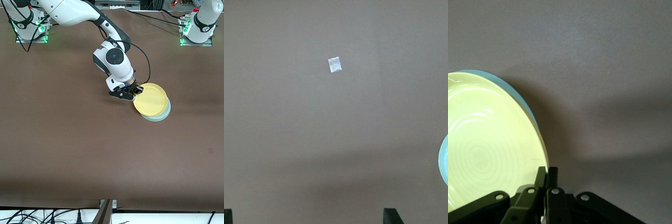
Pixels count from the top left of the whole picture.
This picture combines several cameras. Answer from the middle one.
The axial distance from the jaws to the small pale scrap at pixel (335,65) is 39.2 cm.
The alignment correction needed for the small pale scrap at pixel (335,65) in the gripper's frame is 3.2 cm right and 14.1 cm up.
